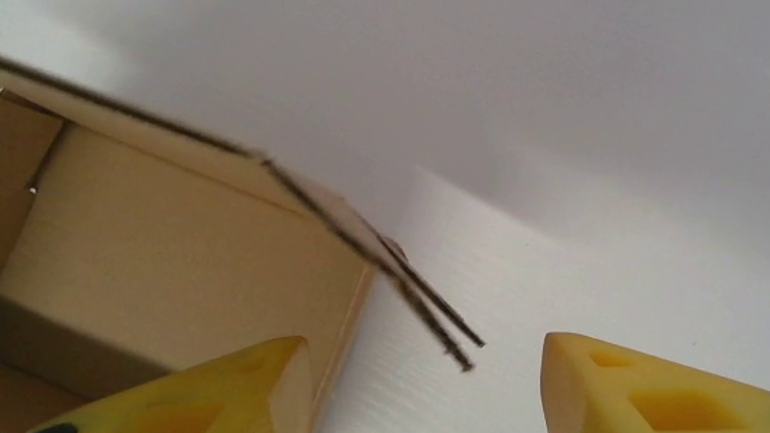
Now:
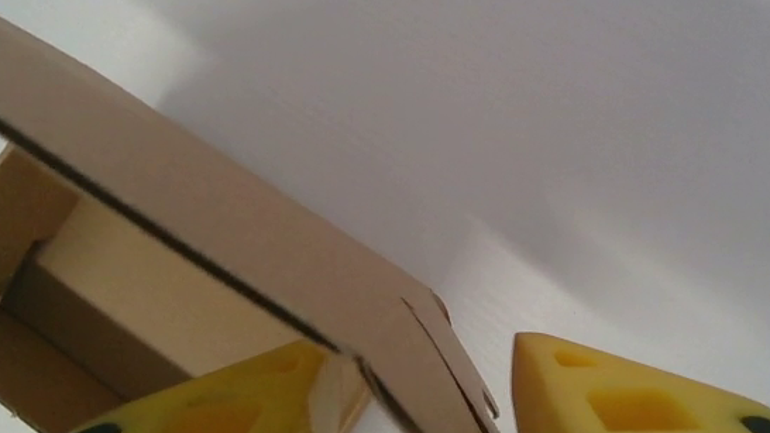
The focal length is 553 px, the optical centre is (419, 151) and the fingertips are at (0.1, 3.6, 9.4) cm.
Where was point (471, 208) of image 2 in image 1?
[419, 159]
